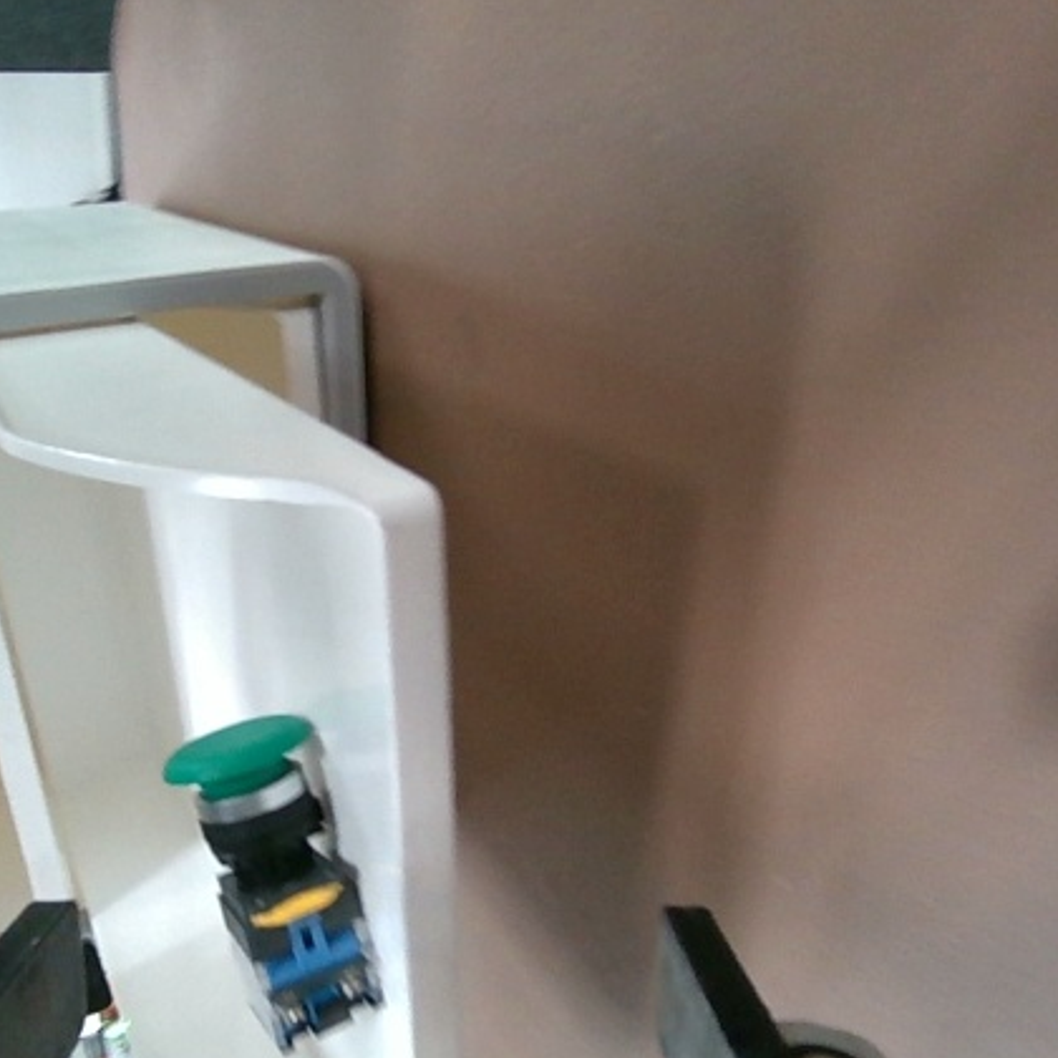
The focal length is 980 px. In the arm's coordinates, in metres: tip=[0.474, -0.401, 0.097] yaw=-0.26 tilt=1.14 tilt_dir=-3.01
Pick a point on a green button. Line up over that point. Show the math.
Green button: pixel (230, 762)
Where the gripper would land: (822, 783)
Error right in the picture ≈ -0.088 m
Error up in the picture ≈ -0.014 m, after correcting for the viewing angle (in raw pixels, the point is above the landing spot)
Picture right, in the arm's axes = (cos(yaw), sin(yaw)) = (cos(-0.26), sin(-0.26)) = (0.966, -0.257)
Picture up, in the arm's axes = (-sin(yaw), cos(yaw)) = (0.257, 0.966)
Move = error right · picture right + error up · picture up = -0.088 · (0.966, -0.257) + (-0.014) · (0.257, 0.966) = (-0.089, 0.009) m
New position = tip + move = (0.474, -0.401) + (-0.089, 0.009) = (0.385, -0.392) m
Length of the move = √((-0.089)² + 0.009²) = 0.089 m
Already lined up (within 0.02 m)? 0.089 ≥ 0.02, so no
